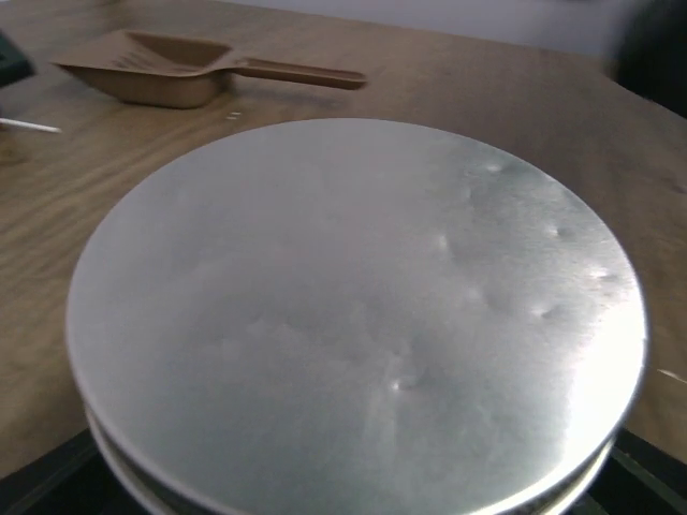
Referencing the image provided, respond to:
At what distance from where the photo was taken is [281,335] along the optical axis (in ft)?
0.168

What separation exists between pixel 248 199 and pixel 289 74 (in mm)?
237

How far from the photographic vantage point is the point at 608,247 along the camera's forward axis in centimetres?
6.5

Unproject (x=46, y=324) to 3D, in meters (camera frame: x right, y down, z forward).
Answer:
(-0.096, 0.020, 0.132)

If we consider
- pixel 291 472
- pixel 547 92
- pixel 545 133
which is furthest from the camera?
pixel 547 92

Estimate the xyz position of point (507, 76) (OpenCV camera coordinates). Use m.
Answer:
(0.146, -0.170, 0.384)

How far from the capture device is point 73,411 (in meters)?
0.111

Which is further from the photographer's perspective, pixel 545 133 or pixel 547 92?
pixel 547 92

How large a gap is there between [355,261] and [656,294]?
0.160 m

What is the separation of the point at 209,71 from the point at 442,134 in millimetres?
225

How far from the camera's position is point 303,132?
0.293 ft

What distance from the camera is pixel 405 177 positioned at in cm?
7.9

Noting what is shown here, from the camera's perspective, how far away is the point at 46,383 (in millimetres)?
117

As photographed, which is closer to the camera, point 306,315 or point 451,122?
point 306,315

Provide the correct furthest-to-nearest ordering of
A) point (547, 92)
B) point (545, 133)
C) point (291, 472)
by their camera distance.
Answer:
1. point (547, 92)
2. point (545, 133)
3. point (291, 472)

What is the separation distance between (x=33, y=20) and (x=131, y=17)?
0.298 ft

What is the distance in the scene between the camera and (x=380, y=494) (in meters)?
0.038

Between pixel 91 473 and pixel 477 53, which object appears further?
pixel 477 53

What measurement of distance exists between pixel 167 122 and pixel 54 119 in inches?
2.61

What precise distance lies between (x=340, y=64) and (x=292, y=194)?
13.48 inches

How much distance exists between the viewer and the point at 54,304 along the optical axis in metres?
0.139

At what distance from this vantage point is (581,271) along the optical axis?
2.40 inches

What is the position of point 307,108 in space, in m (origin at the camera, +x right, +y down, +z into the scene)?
(-0.028, -0.104, 0.287)
